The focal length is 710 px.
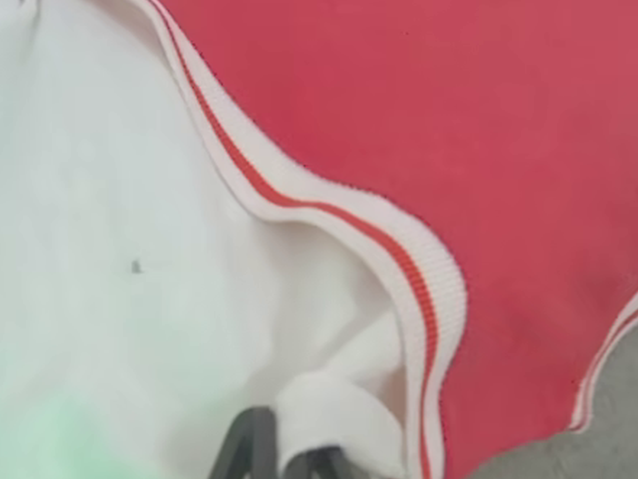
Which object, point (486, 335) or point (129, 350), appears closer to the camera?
point (129, 350)

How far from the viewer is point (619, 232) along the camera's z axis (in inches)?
9.52

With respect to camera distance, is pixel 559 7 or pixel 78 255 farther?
pixel 559 7

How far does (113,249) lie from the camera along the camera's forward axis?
0.469 feet

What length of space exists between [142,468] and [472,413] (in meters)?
0.093

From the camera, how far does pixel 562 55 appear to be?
0.912 feet

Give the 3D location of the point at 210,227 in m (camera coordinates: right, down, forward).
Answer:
(-0.023, -0.002, 0.153)

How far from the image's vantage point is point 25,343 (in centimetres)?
12.8

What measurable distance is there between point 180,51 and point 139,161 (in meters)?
0.033

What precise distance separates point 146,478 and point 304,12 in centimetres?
14.5

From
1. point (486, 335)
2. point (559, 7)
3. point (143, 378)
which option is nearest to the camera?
point (143, 378)

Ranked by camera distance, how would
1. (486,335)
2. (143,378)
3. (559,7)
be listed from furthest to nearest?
(559,7), (486,335), (143,378)

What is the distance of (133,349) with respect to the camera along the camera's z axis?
13.4 centimetres

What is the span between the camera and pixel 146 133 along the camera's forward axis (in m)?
0.159

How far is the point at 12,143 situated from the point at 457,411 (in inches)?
4.78

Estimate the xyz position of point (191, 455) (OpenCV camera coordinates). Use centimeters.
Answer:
(-2.4, 4.0, 12.7)

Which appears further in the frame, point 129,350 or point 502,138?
point 502,138

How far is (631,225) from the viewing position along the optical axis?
0.811 ft

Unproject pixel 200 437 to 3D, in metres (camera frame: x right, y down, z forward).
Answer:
(-0.022, 0.037, 0.130)

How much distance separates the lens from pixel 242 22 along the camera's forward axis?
19.8 cm

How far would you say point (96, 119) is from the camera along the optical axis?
0.512 ft

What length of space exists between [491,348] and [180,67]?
0.106 meters

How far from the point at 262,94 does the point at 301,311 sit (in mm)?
68
